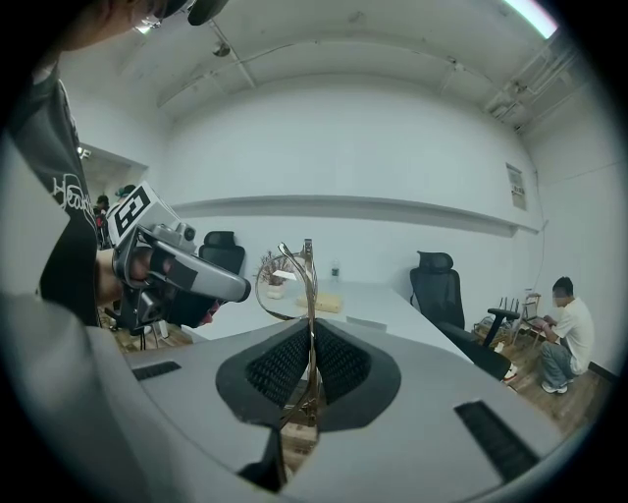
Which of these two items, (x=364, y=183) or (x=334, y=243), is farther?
(x=334, y=243)

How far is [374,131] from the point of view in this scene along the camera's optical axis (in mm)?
1069

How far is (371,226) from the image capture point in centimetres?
125.4

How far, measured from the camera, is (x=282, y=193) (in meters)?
1.205

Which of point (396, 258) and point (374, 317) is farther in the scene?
point (396, 258)

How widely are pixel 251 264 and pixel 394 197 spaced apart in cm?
144.9

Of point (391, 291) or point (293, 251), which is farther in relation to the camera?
point (293, 251)

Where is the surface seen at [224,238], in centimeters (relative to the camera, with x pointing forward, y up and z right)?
(136.5, 10.6, -90.7)

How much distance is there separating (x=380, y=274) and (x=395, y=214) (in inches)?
21.96

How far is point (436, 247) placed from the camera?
1168mm

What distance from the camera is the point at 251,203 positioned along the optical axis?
1403 mm

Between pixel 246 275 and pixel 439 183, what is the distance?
2028mm

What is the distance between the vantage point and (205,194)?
1.329 metres

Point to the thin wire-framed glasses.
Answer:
[308,267]

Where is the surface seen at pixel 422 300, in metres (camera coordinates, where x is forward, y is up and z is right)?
(0.872, -0.359, 0.756)

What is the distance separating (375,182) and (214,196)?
1.532 meters

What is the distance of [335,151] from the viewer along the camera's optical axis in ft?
3.700

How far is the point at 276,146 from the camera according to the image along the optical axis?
1200mm
